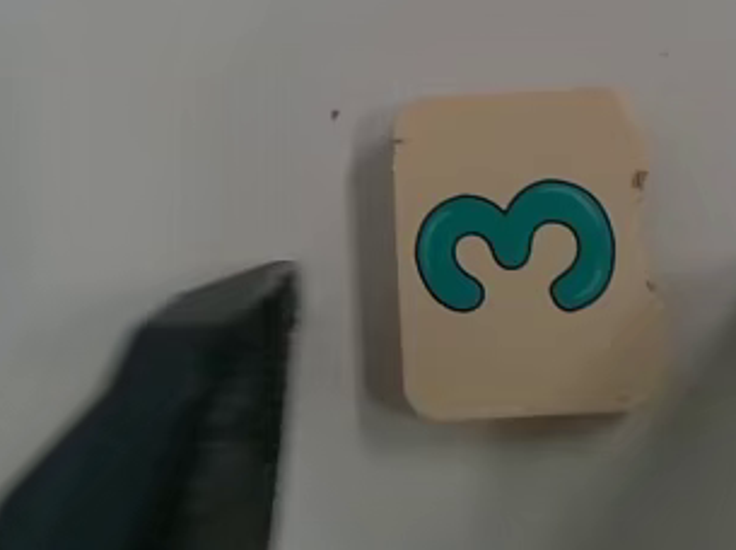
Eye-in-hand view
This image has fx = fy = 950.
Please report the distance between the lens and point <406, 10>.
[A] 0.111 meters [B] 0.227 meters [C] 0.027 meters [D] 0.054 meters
A
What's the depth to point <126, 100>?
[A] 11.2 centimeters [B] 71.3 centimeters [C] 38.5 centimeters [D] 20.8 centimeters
A
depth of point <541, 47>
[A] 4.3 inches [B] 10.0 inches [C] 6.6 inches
A
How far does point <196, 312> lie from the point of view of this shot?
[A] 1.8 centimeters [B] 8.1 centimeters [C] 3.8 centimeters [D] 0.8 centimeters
B
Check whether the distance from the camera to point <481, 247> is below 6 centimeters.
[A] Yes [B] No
B
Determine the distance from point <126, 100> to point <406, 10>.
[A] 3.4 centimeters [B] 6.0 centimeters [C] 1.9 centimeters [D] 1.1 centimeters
A
